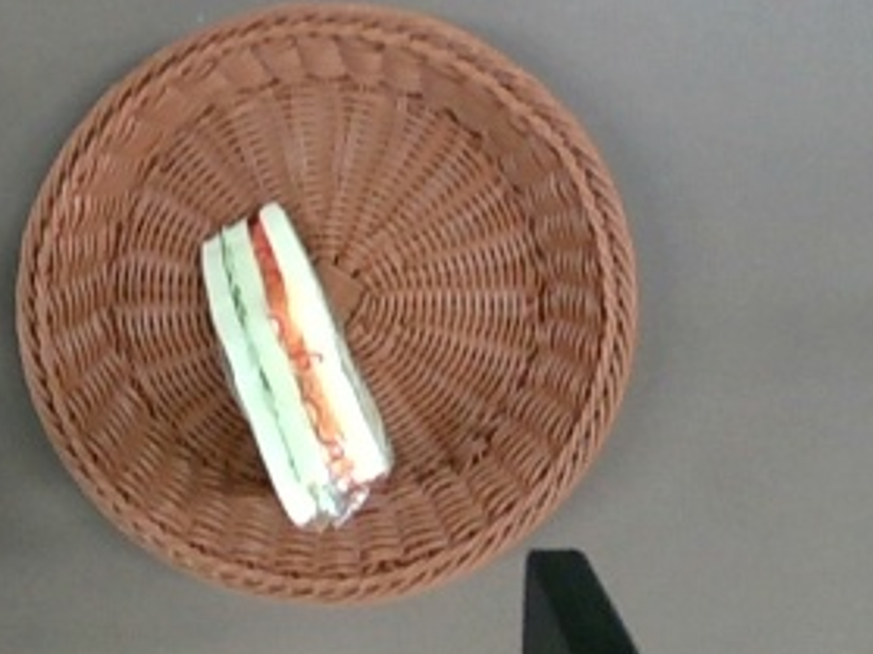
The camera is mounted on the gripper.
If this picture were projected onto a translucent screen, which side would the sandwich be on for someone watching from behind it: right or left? right
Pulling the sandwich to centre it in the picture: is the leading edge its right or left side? right
